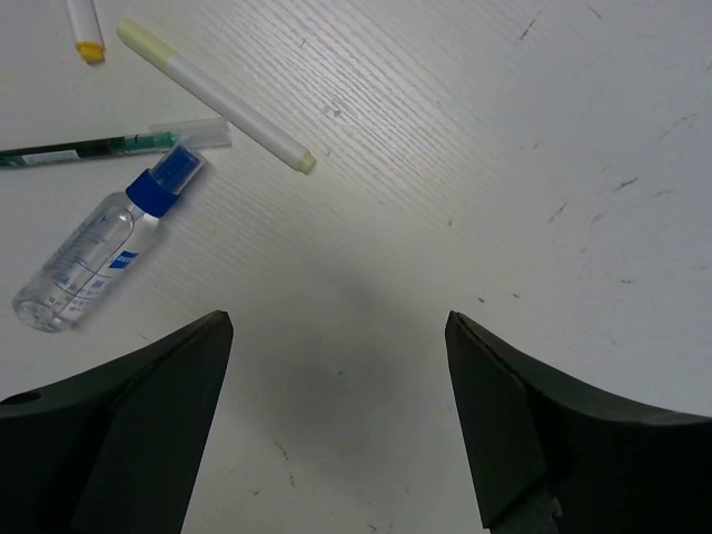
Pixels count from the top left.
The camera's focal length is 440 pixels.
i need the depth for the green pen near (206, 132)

The depth is 24.3 centimetres.

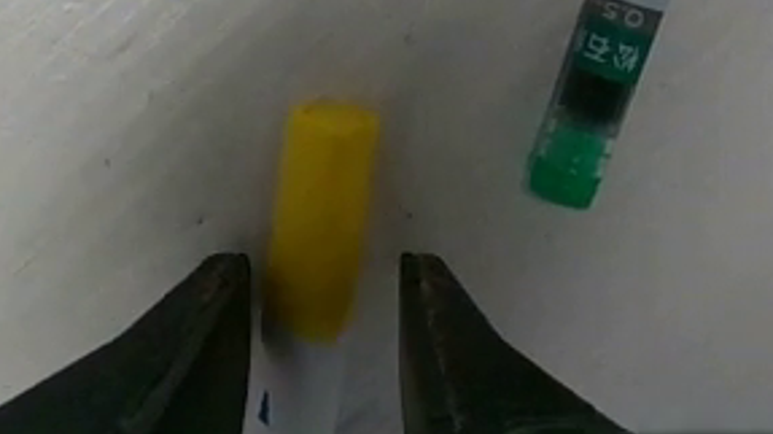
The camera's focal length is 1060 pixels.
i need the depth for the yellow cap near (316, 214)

The depth is 14.1 centimetres.

